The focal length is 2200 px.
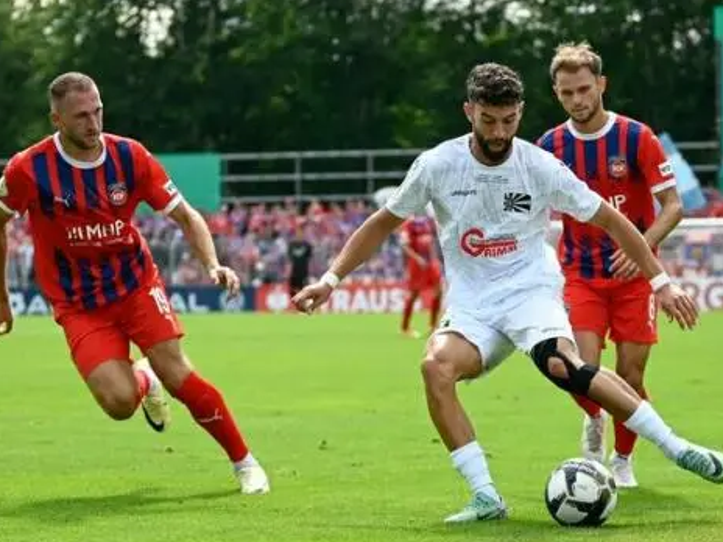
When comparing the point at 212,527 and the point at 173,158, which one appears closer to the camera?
the point at 212,527

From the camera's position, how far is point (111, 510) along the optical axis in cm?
1132

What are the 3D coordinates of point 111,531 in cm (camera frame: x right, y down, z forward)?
(-116, 121, 1022)

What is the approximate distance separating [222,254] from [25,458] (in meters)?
40.2

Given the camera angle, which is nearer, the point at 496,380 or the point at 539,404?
the point at 539,404

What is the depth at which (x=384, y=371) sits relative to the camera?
25553 mm

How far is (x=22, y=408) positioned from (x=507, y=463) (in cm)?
722

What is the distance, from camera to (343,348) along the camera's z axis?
32039mm

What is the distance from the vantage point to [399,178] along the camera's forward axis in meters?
66.2

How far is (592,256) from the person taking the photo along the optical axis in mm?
12570

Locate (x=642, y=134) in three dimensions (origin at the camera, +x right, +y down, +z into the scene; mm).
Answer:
(1581, -766, 12349)

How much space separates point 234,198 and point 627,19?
17.4 metres

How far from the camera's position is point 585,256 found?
12610 millimetres

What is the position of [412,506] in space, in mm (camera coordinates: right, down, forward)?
(256, 1195, 11174)

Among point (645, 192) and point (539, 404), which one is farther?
point (539, 404)

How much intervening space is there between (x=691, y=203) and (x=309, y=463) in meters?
40.3

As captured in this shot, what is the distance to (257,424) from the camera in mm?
17648

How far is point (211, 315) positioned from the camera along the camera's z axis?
170 feet

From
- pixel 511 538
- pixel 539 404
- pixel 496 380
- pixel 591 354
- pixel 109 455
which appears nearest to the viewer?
pixel 511 538

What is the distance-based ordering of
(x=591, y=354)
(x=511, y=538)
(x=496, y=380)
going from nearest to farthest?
(x=511, y=538), (x=591, y=354), (x=496, y=380)

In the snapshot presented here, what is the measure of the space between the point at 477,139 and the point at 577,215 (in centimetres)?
61

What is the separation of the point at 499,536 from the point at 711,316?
3586 cm

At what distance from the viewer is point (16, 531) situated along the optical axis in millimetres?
10271
